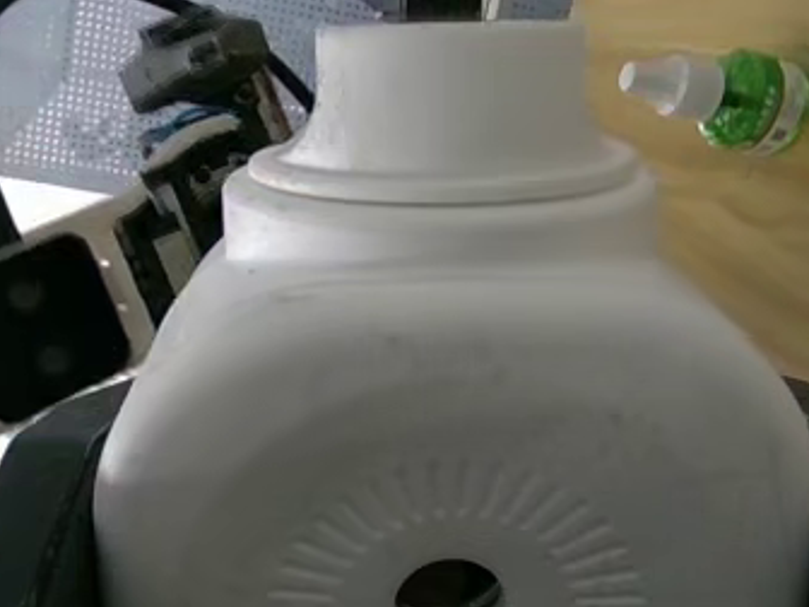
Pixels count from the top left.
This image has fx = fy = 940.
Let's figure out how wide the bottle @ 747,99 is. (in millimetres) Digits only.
39
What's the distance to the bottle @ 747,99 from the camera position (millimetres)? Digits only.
437
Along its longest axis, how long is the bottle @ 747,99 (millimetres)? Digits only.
88
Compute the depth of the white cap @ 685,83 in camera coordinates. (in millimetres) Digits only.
433
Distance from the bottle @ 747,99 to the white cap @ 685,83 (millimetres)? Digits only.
32
